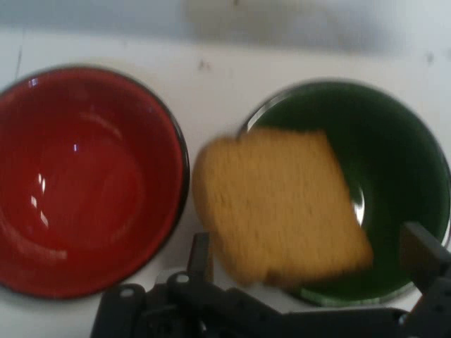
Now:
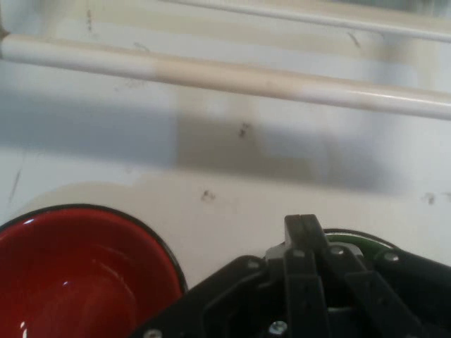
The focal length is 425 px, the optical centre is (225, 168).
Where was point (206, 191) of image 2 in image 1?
[203, 62]
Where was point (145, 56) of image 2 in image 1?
out of view
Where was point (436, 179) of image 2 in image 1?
[436, 38]
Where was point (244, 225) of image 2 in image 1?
[241, 92]
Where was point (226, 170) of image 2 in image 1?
[222, 39]
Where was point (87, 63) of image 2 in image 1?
out of view
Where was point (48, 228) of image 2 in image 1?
[51, 90]
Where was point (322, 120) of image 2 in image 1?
out of view
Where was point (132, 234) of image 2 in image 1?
[130, 92]
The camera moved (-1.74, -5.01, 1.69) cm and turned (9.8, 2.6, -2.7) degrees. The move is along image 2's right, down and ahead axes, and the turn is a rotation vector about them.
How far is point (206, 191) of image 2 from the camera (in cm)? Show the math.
Same point in image 1: (203, 62)
Lens distortion: small
Corrected for the turn = (203, 62) rotated by (-9.8, -2.6, 2.7) degrees = (188, 135)
Disparity in y = 135 − 191 = -56 px
Pixels from centre = 135 − 168 = -33 px
Depth = (focal length × move down − pixels from centre × move ahead) / disparity = (425 × (-5.01) − (-33) × 1.69) / (-56) = (-2129.25 − (-55.77)) / (-56) = -2073.48 / (-56) = 37.0 cm
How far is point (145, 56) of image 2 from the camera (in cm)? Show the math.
Same point in image 1: out of view, so can't triangulate
Depth ≈ 26.4 cm
